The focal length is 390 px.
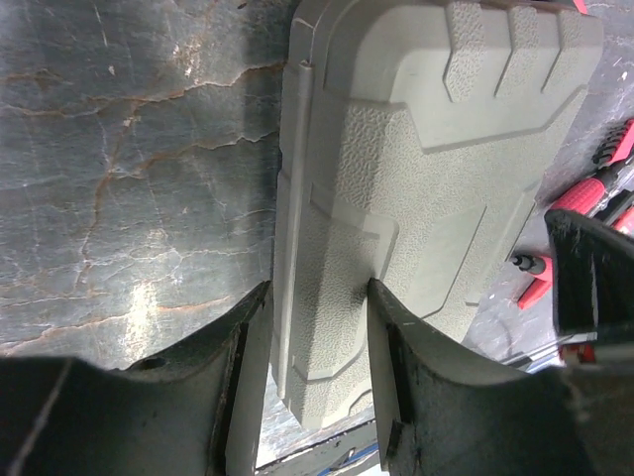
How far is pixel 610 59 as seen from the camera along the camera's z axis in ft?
0.79

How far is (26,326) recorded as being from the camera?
0.431 ft

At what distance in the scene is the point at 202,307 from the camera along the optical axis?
172 millimetres

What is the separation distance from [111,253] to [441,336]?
0.364 ft

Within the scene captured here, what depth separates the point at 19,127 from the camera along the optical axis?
99mm

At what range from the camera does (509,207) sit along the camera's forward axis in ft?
0.54

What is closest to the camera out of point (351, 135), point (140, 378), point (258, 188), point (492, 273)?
point (140, 378)

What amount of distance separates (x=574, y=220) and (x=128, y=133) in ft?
0.78

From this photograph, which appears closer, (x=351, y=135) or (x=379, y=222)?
(x=351, y=135)

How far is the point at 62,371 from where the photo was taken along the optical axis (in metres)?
0.03

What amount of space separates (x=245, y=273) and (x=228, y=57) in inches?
3.57

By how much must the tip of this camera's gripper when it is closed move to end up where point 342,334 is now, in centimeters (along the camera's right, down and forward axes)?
(1.0, 1.8, 0.3)

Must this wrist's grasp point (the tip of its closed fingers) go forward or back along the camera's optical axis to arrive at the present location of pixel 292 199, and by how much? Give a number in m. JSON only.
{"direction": "back", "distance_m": 0.022}

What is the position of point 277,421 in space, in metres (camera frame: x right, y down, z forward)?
(-0.032, 0.130, 0.276)

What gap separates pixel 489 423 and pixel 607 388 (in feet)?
0.05

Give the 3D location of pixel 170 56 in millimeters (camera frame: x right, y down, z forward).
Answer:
(-43, -52, 109)

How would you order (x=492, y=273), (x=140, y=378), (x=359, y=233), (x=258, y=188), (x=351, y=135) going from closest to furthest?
1. (x=140, y=378)
2. (x=351, y=135)
3. (x=359, y=233)
4. (x=258, y=188)
5. (x=492, y=273)

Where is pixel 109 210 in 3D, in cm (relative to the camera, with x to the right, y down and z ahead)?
(-6.9, -0.9, 12.5)

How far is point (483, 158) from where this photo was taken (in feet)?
0.43

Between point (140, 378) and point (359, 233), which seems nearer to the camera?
point (140, 378)

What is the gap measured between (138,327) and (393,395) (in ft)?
0.39

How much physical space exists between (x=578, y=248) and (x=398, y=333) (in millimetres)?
187

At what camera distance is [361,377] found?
0.593ft

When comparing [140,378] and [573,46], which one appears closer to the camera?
[140,378]

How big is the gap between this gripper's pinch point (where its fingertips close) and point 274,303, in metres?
0.02

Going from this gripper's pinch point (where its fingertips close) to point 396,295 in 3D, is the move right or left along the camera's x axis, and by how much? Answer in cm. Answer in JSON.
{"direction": "right", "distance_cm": 3.2}

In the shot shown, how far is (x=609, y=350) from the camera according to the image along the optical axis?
0.613ft
